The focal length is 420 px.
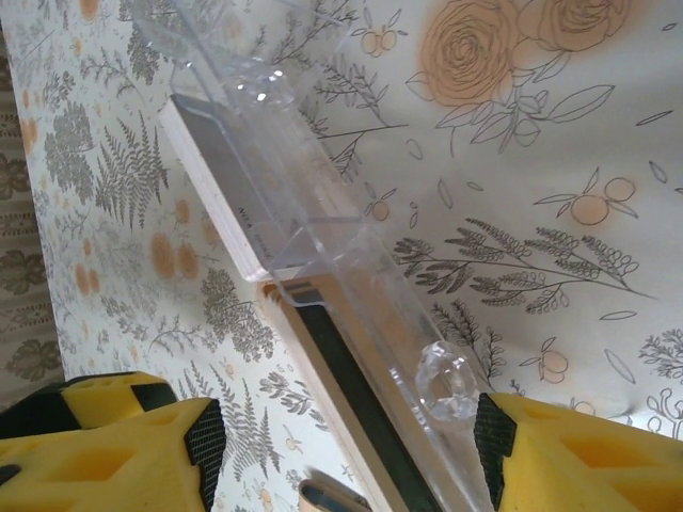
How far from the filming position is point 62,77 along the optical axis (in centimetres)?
42.9

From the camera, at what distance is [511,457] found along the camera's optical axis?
7.6 cm

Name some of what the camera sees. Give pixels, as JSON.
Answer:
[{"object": "clear round knob", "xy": [448, 384]}]

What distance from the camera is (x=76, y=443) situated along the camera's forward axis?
69 mm

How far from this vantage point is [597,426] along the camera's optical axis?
72 millimetres

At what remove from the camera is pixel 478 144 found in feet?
0.548

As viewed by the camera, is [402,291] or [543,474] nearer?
[543,474]

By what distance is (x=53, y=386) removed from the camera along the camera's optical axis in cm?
24.4

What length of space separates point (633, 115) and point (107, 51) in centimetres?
39.6

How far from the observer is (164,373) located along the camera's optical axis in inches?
15.46

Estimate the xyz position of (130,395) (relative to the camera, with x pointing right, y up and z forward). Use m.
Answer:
(-0.122, -0.080, 0.237)

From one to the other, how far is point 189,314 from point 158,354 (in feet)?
0.278

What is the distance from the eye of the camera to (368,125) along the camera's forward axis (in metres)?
0.199

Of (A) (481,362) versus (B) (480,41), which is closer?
(B) (480,41)

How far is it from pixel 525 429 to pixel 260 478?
29.6 centimetres

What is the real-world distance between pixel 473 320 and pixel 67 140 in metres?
0.475

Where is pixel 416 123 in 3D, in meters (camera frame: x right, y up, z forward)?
(0.032, 0.058, 0.183)

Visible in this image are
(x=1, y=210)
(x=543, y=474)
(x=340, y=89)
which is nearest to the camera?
(x=543, y=474)
